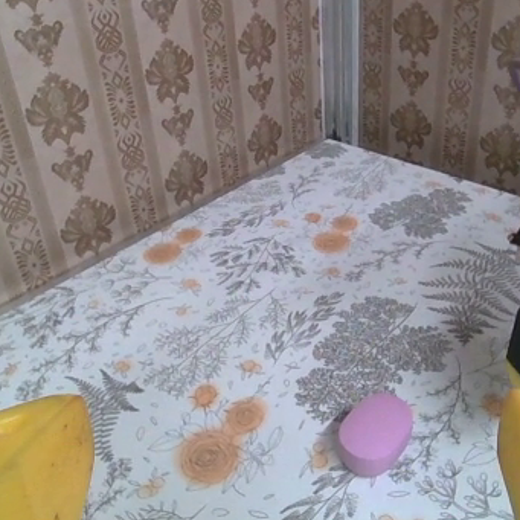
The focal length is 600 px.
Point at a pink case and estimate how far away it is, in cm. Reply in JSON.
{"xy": [377, 429], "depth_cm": 40.2}
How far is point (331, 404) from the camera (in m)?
0.45
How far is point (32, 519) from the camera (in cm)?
7.5
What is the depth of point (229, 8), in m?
0.72
